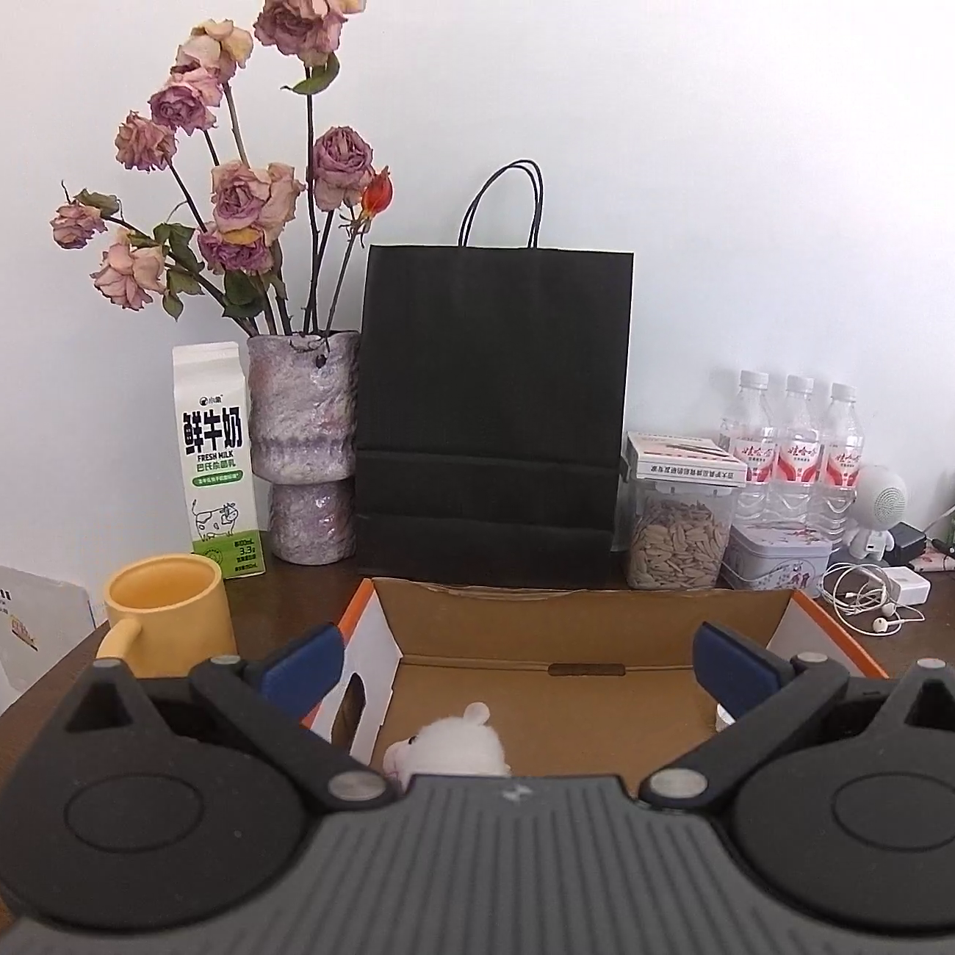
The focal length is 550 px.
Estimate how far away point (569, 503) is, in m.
0.52
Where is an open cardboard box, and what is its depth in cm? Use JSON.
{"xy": [581, 609], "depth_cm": 38.4}
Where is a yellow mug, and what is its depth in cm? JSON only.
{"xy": [166, 609], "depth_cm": 29.6}
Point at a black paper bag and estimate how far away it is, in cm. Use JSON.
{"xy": [494, 397], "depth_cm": 50.1}
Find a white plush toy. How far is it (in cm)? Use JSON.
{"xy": [454, 748], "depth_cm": 24.5}
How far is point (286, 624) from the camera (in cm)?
43.5
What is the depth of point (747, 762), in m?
0.06
